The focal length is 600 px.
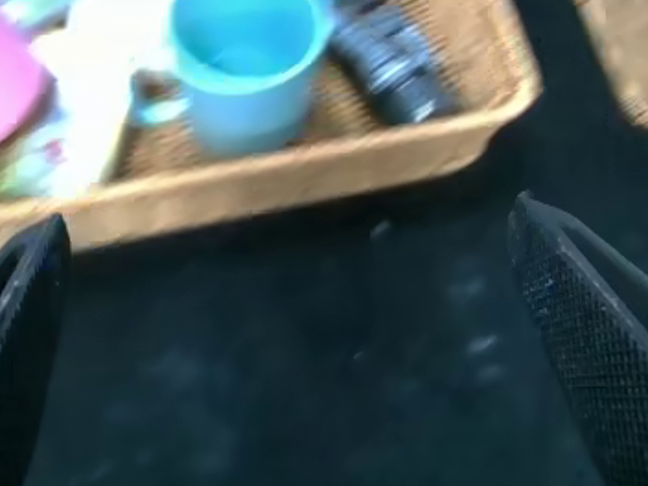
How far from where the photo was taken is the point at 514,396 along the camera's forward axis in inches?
13.97

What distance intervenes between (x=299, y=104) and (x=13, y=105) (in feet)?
0.474

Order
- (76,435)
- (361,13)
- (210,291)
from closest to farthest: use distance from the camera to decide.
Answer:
(76,435) → (210,291) → (361,13)

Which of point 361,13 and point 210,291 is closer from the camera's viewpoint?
point 210,291

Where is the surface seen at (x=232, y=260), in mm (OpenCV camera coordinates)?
(-56, 11, 354)

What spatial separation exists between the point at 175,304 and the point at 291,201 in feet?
0.302

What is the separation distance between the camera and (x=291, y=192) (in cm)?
34.2

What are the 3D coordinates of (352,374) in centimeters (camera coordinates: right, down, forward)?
(1.5, 7.5, 34.2)

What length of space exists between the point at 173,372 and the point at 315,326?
3.36 inches

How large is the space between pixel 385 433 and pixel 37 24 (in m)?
0.325

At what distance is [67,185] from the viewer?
31.3 cm

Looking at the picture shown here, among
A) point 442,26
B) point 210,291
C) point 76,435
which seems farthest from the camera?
point 442,26

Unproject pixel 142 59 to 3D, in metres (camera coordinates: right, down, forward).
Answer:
(-0.111, -0.112, 0.350)

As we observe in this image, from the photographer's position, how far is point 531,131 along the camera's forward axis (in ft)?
1.372

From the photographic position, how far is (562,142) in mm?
419

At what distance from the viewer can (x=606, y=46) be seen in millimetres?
442

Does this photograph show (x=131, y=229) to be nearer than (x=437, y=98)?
Yes

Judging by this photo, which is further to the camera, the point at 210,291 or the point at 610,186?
the point at 610,186

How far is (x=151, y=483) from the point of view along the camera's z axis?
302 mm

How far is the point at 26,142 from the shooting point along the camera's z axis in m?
0.314

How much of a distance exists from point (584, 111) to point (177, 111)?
0.275 meters

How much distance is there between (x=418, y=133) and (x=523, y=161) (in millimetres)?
118

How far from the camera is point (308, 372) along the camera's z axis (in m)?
0.338
